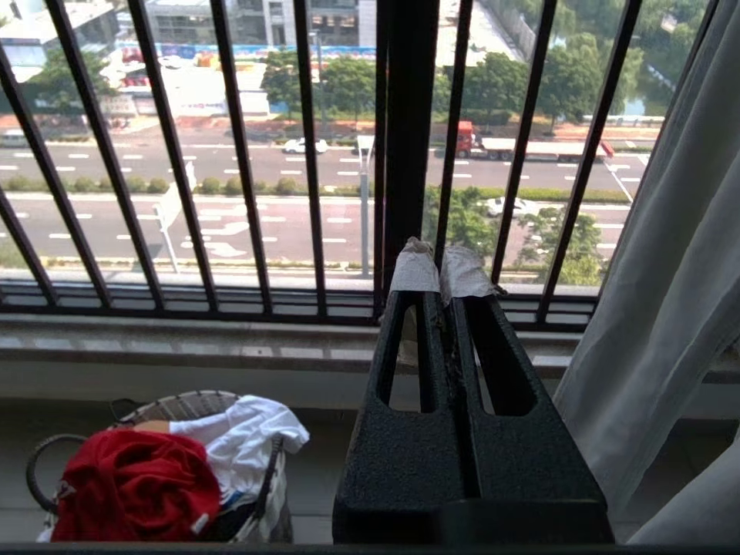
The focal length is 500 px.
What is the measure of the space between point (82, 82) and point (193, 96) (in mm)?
193

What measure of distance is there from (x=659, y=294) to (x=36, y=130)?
3.617ft

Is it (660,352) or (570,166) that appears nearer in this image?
(660,352)

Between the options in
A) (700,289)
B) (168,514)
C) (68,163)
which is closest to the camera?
(700,289)

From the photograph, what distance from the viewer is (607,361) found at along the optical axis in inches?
25.76

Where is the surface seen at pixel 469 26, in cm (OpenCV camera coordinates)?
(16.2, -40.7, 80.6)

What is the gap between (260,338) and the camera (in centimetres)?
121.1

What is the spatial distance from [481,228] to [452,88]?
12.63 inches

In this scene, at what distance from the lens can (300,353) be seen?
1174 millimetres

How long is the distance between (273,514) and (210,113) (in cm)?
72.6

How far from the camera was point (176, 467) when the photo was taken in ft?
2.782

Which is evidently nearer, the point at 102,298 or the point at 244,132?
the point at 244,132

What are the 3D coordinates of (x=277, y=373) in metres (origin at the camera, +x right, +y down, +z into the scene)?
(-0.216, 0.230, 1.211)

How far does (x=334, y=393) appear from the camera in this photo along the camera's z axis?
4.092 feet

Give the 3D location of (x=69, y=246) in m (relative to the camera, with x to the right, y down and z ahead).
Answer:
(-0.691, -0.072, 1.195)

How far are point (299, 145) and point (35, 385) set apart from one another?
3.150 ft

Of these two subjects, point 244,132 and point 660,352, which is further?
point 244,132

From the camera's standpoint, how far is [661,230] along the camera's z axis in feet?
1.722

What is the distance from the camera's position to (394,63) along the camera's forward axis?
0.855 meters

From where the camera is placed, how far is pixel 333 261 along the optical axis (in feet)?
3.885

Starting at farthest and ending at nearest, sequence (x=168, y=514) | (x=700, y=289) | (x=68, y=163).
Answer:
(x=68, y=163), (x=168, y=514), (x=700, y=289)

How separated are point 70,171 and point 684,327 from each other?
1120 millimetres

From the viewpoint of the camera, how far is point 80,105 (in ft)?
3.137
